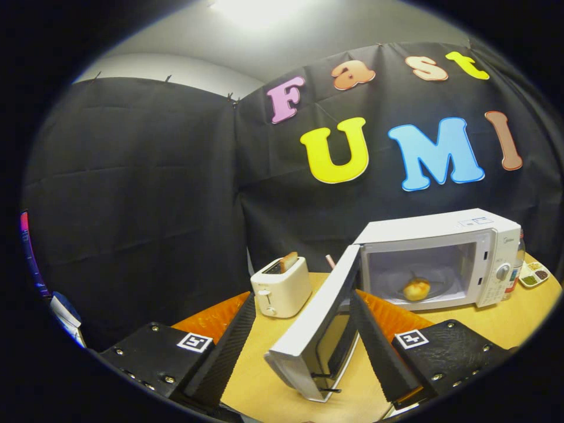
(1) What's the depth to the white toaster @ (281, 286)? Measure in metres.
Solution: 0.463 m
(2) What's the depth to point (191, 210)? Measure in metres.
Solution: 0.836 m
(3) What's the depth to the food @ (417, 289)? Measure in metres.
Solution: 0.331 m
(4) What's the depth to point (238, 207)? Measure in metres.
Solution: 1.059 m
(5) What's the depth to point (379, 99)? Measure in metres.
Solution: 0.617 m
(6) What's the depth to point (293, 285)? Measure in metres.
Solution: 0.495 m
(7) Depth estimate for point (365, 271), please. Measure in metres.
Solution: 0.360 m
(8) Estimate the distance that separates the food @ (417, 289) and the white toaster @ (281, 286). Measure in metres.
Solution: 0.342 m
